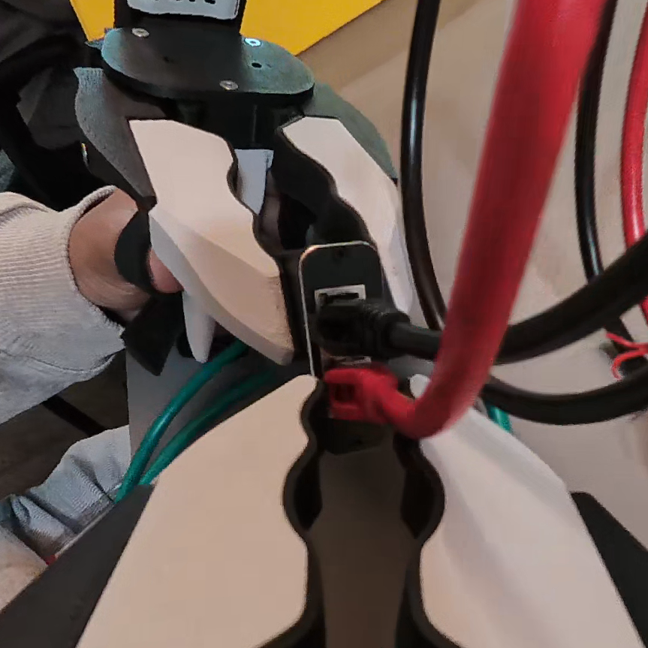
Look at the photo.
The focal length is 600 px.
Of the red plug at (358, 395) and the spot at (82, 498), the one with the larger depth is the spot at (82, 498).
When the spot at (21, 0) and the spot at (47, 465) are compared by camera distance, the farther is the spot at (47, 465).
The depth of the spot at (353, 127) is 224 millimeters.
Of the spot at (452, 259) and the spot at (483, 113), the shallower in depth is the spot at (452, 259).
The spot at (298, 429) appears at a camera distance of 108 millimeters.
